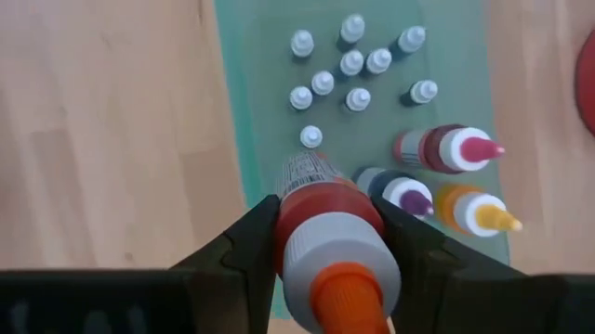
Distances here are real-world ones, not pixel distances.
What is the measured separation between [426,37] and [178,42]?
22.7cm

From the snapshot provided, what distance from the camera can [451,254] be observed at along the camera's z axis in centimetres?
6.7

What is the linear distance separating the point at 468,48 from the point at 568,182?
0.526 ft

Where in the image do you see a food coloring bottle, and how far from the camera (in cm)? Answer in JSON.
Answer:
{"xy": [327, 237], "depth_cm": 7.5}

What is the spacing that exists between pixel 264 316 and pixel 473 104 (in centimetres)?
28.2

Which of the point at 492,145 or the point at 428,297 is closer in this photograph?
the point at 428,297

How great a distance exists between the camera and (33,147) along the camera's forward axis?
27.6 centimetres

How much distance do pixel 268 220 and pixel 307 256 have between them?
0.018 metres

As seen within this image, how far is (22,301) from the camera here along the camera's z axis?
3.6 centimetres

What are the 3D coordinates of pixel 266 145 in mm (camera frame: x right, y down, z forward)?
(-28, -21, 280)

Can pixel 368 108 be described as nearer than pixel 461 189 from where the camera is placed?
No

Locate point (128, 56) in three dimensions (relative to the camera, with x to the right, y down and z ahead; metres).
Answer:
(-0.153, -0.102, 0.273)

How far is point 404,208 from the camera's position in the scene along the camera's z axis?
183 mm

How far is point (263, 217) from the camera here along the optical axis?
0.087 metres

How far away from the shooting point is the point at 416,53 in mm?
277

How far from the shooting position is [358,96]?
23.9 centimetres

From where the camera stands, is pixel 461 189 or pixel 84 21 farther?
pixel 84 21

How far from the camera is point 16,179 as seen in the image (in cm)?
27.8
